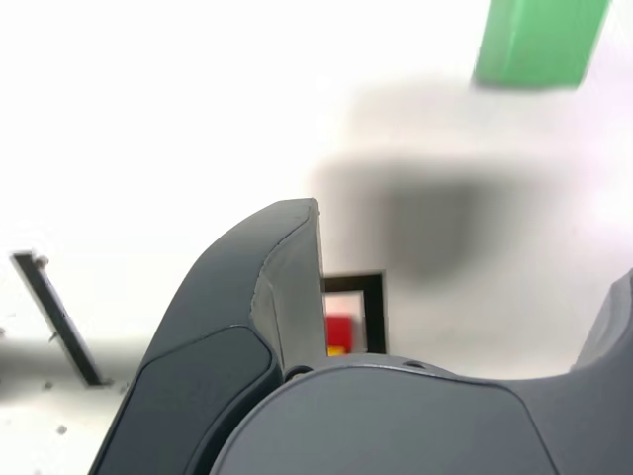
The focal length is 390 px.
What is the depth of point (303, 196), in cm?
26.1
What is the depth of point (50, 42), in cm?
22.5
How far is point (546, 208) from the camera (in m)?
0.25
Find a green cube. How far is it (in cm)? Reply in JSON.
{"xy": [539, 42], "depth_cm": 17.1}
